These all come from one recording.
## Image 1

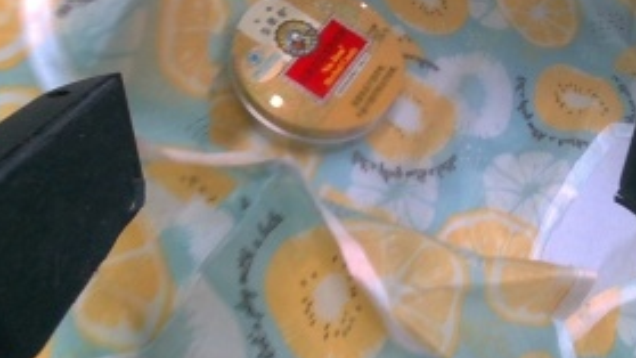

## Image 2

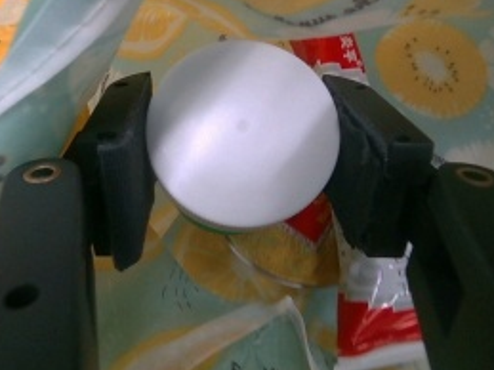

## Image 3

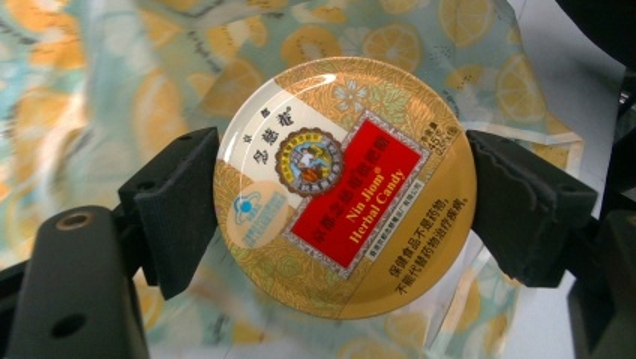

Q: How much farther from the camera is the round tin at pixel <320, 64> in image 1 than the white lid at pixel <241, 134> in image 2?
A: 11.8cm
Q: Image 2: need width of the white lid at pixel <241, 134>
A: 3.9cm
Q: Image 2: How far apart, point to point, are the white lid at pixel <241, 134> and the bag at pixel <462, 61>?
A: 15.2cm
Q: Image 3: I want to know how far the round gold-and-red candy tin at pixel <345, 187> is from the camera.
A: 8.0cm
